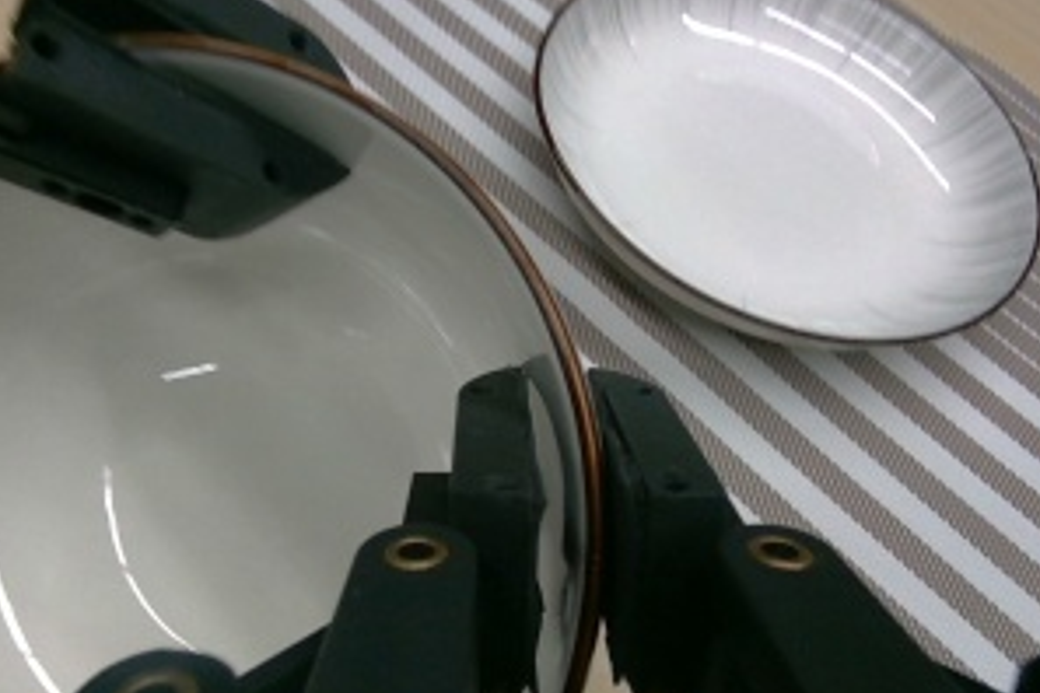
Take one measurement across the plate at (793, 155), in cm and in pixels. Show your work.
Actual span ≈ 17.2 cm
Edge pixels: (555, 154), (1024, 154)
Span in the image = 1024 - 555 = 469 px
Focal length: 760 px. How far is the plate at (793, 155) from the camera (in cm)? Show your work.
Depth = focal length * actual span / span in the image = 760 * 17.2 / 469 = 27.9 cm
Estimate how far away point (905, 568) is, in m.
0.225
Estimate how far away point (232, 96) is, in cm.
9.3
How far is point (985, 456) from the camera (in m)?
0.248
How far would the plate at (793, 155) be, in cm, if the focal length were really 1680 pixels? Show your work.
Depth = focal length * actual span / span in the image = 1680 * 17.2 / 469 = 61.6 cm
